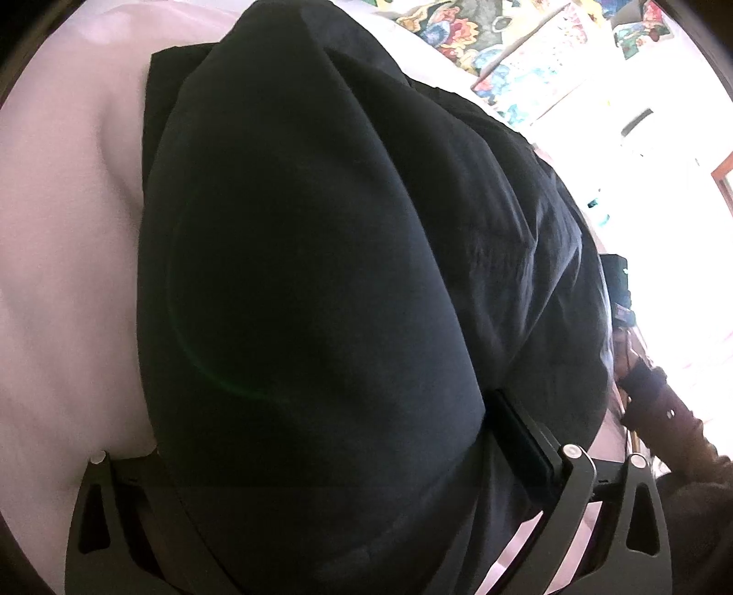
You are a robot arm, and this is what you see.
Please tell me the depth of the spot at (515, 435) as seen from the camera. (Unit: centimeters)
7.9 cm

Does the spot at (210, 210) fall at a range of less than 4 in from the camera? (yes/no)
yes

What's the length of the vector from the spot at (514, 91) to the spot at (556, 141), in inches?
16.6 in

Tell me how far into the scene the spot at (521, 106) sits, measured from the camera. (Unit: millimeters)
503 mm

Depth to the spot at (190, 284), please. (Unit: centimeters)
5.2 cm

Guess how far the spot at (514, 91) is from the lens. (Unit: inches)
17.4 in

